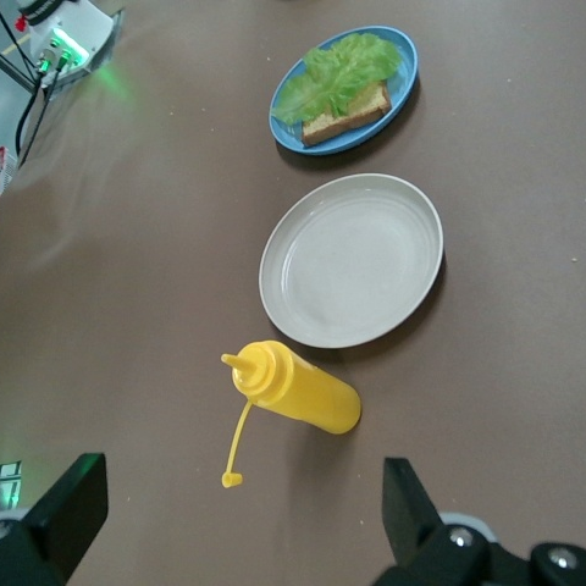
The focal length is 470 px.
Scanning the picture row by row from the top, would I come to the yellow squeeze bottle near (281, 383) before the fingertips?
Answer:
Yes
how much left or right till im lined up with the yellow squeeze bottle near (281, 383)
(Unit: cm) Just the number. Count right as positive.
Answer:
+1.3
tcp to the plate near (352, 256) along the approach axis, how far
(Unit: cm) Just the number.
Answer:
34.5
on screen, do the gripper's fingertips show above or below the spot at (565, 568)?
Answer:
Above
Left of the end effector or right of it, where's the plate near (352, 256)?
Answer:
right
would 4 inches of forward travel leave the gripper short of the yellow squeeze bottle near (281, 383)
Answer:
Yes
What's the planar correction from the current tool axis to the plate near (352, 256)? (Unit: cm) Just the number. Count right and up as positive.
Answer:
+9.0, +6.1
